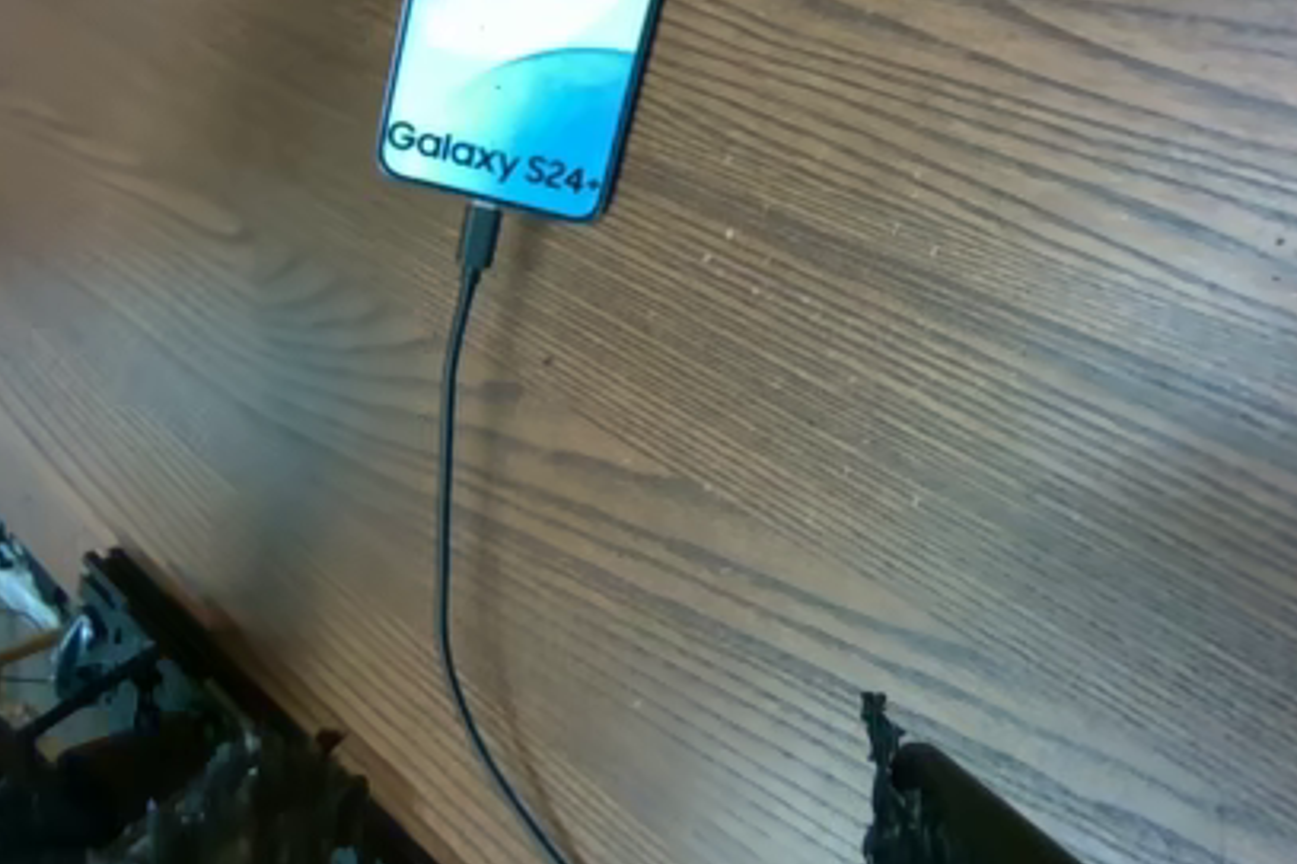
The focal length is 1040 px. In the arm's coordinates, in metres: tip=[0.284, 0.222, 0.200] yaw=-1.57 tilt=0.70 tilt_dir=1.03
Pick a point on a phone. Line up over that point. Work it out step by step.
Phone: at (524, 39)
Where the gripper would land: (1088, 492)
Offset right in the picture ≈ -0.181 m
Offset up in the picture ≈ 0.138 m
Picture right, in the arm's axes = (cos(yaw), sin(yaw)) = (cos(-1.57), sin(-1.57)) = (0.001, -1.000)
Picture up, in the arm's axes = (-sin(yaw), cos(yaw)) = (1.000, 0.001)
Move = offset right · picture right + offset up · picture up = -0.181 · (0.001, -1.000) + 0.138 · (1.000, 0.001) = (0.138, 0.181) m
Target = tip + move = (0.284, 0.222) + (0.138, 0.181) = (0.422, 0.403) m
Distance to move = √(0.138² + 0.181²) = 0.228 m
Lined up already (within 0.02 m)? 0.228 ≥ 0.02, so no
